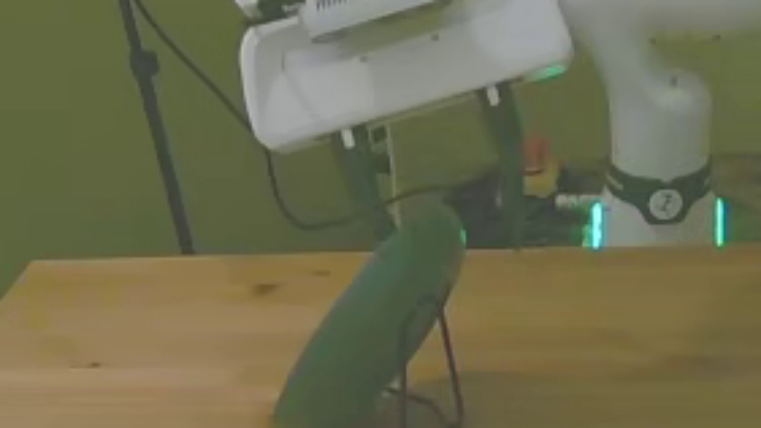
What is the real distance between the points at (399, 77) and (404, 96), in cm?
1.1
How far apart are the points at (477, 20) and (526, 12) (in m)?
0.029
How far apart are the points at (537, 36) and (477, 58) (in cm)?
3.7
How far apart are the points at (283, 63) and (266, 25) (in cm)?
2.3
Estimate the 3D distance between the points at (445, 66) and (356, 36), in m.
0.057
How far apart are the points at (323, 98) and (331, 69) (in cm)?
1.8
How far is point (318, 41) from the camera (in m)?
0.628
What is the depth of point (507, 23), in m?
0.616
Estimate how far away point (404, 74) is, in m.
0.623
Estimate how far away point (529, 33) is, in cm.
61.6
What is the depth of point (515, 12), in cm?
61.6
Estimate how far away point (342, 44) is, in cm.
62.7
